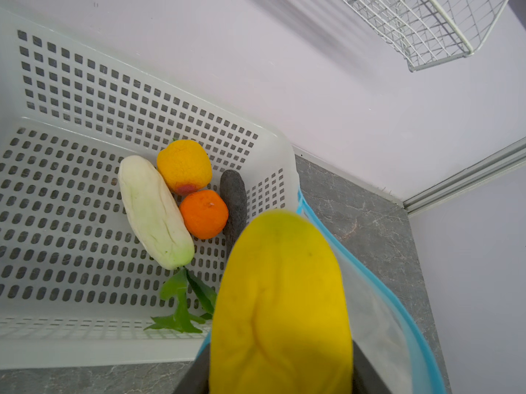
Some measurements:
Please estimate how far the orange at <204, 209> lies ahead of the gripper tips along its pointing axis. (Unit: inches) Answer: 8.3 inches
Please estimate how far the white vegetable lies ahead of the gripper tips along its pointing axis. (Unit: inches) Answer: 7.0 inches
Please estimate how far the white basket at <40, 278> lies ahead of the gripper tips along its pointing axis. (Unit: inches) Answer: 4.9 inches
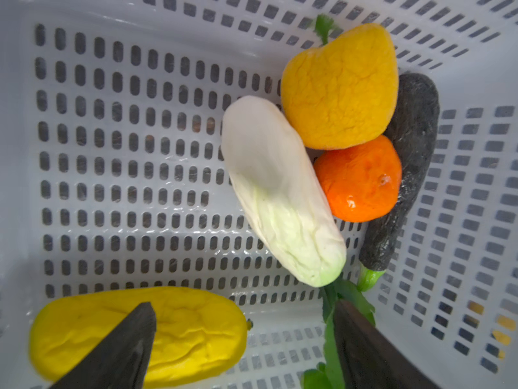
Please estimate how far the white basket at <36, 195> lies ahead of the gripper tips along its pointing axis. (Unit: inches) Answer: 2.2 inches
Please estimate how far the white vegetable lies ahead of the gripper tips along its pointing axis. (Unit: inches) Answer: 1.8 inches
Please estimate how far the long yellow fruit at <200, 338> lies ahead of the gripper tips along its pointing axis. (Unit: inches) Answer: 0.6 inches
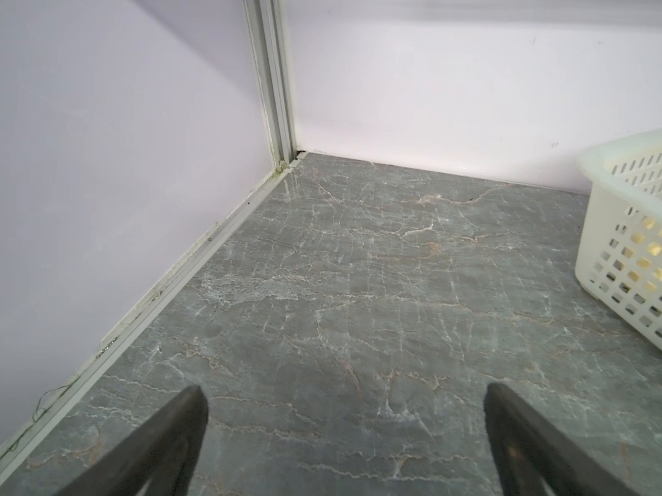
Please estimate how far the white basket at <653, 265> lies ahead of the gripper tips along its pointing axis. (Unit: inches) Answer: 3.8 inches
